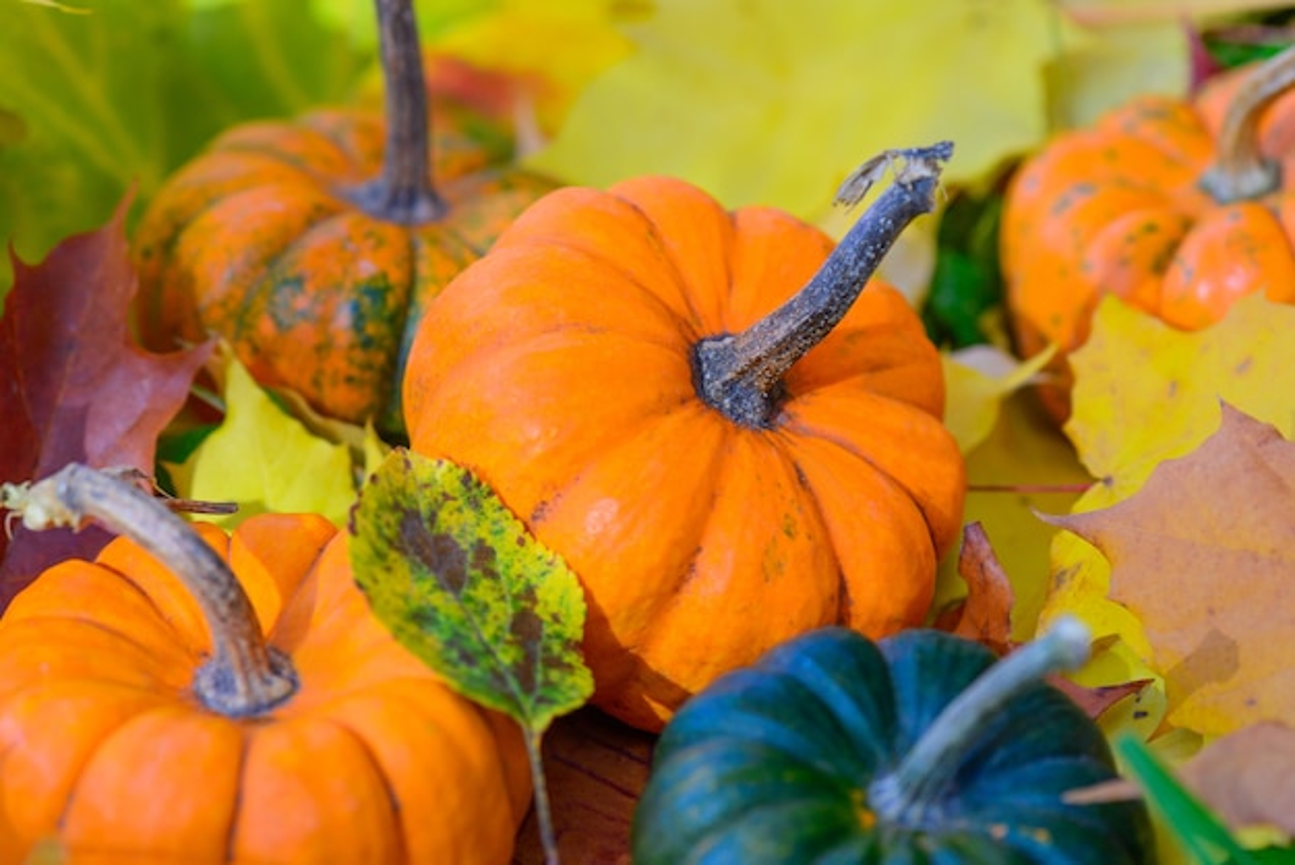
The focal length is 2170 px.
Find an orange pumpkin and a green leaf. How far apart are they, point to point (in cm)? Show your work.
Orange pumpkin: pixel (700, 423), depth ≈ 34.1 cm
Green leaf: pixel (470, 588), depth ≈ 32.2 cm
Gap across the image ≈ 4.2 cm
Depth gap = 34.1 - 32.2 = 1.9 cm
Straight-line distance = √(gap across the image² + depth gap²) = √(4.2² + 1.9²) = 4.6 cm
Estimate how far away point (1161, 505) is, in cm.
33.9
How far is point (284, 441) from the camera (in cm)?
38.7
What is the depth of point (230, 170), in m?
0.43
